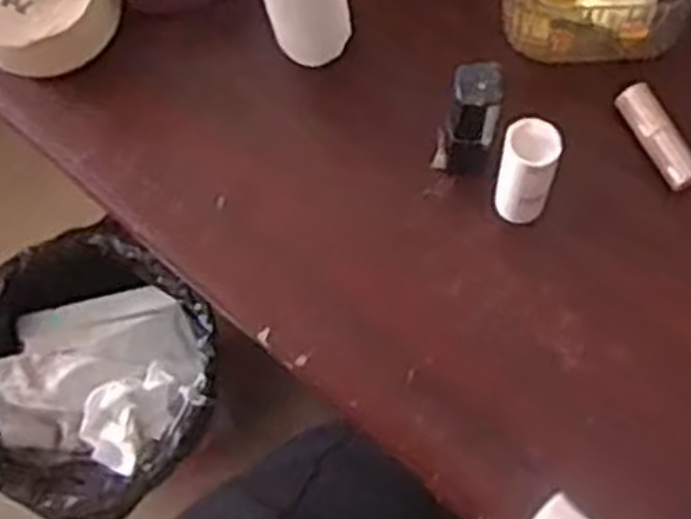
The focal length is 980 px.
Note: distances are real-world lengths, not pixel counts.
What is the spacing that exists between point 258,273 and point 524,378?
131mm

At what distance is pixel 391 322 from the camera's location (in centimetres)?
44.2

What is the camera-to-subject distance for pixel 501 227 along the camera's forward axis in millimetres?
449

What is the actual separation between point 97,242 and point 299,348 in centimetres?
56.0

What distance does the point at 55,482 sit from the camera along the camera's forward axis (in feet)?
2.92

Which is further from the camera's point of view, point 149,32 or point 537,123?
point 149,32

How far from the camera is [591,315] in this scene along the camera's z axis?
436 mm

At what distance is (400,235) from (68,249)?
22.90 inches

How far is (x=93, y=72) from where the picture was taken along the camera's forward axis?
1.635 feet

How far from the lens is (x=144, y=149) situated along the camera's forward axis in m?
0.48

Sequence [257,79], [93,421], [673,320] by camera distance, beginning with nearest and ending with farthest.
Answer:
[673,320]
[257,79]
[93,421]

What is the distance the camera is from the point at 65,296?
954 millimetres

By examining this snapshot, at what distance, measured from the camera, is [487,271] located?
444 mm

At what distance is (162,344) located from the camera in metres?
0.96

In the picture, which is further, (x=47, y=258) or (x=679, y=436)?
(x=47, y=258)

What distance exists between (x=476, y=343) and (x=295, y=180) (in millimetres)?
116

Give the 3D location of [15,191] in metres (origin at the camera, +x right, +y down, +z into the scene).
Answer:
(-0.422, -0.089, 1.292)

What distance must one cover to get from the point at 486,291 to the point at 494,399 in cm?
4.9

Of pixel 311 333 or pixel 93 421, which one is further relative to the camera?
pixel 93 421

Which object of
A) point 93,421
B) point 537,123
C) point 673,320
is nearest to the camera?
point 537,123

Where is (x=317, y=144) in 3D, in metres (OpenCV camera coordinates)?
(-0.013, -0.056, 0.470)

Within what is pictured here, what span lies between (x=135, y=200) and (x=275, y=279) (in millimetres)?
79

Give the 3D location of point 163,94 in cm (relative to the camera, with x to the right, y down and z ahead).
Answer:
(-8.9, -8.2, 48.7)
